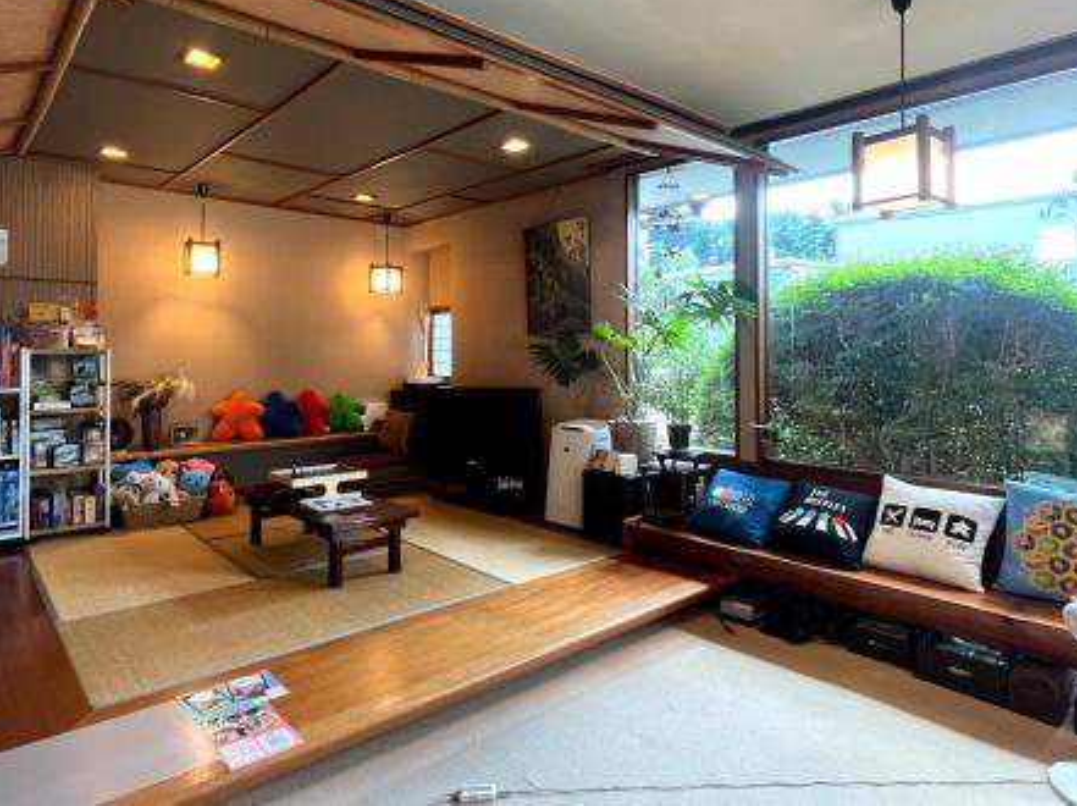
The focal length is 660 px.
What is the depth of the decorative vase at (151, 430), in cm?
542.2
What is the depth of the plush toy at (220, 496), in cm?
510.4
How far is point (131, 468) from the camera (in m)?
4.965
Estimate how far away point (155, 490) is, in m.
4.805
